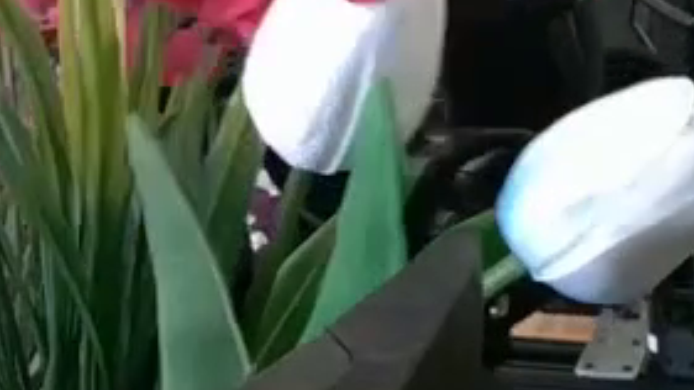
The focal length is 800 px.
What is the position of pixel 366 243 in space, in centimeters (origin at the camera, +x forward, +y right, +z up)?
(16.4, 0.5, -0.9)

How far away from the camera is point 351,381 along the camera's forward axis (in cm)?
6.7

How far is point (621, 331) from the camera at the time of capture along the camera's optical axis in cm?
69.0

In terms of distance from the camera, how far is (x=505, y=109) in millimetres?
239

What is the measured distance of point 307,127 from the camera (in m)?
0.166

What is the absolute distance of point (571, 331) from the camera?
2.360ft

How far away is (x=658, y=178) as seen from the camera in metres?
0.145

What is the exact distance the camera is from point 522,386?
0.650 meters

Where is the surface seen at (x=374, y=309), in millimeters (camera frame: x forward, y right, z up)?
(81, 3, -11)

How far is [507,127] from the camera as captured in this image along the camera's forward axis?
239 millimetres

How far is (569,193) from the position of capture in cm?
15.4

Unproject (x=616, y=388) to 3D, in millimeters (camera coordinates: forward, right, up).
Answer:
(613, 210, -153)
